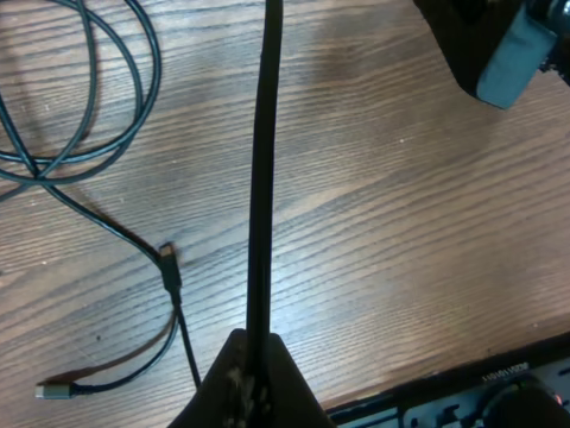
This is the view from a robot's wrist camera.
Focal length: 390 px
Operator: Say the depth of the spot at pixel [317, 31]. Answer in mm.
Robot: 241 mm
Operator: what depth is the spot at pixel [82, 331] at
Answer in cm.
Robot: 27 cm
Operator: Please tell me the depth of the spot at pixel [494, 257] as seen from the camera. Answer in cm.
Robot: 34 cm
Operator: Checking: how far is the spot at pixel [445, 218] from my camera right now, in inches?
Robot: 12 in
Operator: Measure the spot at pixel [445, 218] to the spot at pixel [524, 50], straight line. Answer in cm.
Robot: 22 cm
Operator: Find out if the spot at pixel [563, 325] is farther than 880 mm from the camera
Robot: no
